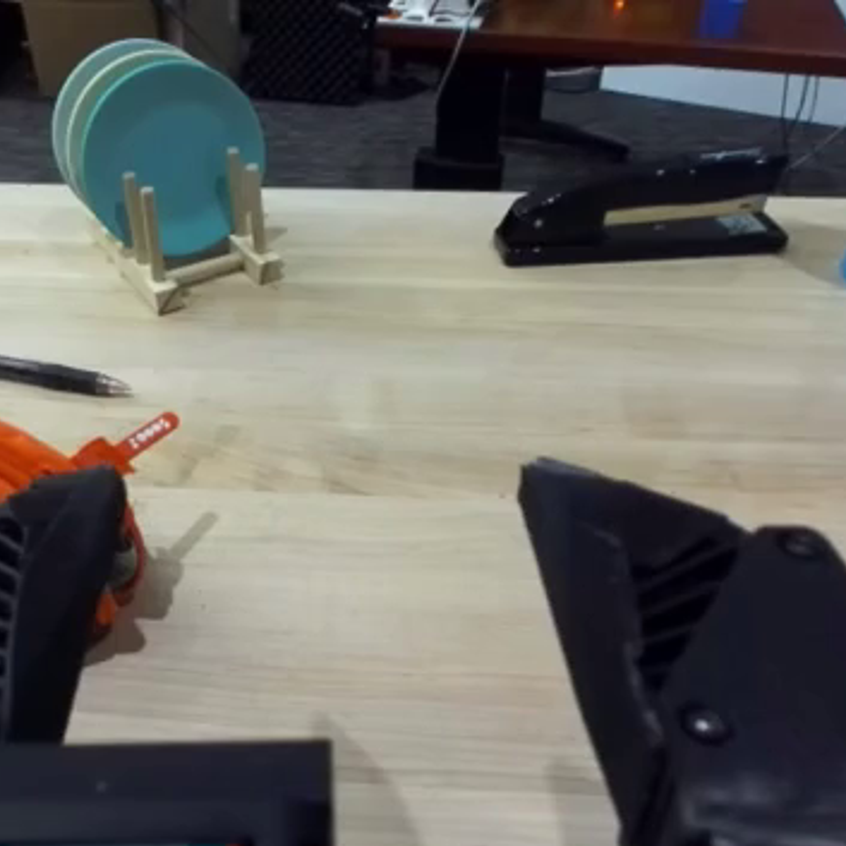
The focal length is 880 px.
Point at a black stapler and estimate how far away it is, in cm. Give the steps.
Location: (677, 207)
Edges: (507, 215), (763, 201)
Apparent size = √((763 − 507)² + (215 − 201)²) = 256 px
Real size ≈ 15.9 cm
Distance = focal length × real size / apparent size = 880 × 15.9 / 256 = 54.7 cm
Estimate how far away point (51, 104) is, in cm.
316.6
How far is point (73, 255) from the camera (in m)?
0.570
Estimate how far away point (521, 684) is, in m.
0.324
